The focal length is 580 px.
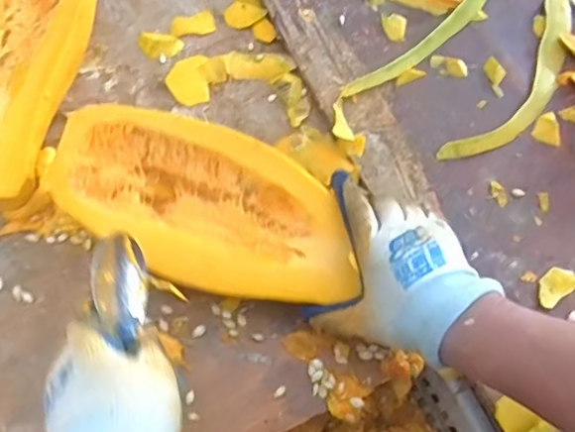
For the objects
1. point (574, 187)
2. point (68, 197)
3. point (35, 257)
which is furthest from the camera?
point (574, 187)

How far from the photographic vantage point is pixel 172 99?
1.973 ft

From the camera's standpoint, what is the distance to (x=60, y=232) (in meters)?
0.53

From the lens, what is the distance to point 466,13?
2.143 ft

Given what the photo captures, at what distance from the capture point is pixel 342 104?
1.943ft

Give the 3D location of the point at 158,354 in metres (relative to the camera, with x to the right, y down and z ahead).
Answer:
(-0.078, 0.083, 0.348)

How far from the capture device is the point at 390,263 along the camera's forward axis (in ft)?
1.43

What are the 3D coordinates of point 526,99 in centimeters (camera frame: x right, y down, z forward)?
(25.4, -12.4, 61.3)

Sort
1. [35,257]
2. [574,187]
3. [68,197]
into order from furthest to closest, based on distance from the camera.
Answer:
1. [574,187]
2. [35,257]
3. [68,197]

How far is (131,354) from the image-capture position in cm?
34.0

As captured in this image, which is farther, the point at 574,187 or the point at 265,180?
the point at 574,187

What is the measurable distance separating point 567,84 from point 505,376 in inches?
15.05

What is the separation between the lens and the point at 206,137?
1.561 ft

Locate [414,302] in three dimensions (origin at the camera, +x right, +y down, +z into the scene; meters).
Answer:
(0.093, 0.063, 0.423)

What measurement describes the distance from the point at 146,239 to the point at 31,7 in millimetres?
272

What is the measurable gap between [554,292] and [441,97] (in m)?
0.23

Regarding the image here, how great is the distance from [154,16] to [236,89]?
0.13m

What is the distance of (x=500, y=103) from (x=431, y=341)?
31.3 cm

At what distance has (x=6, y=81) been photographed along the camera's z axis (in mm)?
531

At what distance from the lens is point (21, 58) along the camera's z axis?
54.1 centimetres

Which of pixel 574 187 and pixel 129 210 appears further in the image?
pixel 574 187

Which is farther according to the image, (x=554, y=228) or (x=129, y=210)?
(x=554, y=228)

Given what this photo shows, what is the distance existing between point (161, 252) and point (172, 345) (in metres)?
0.08
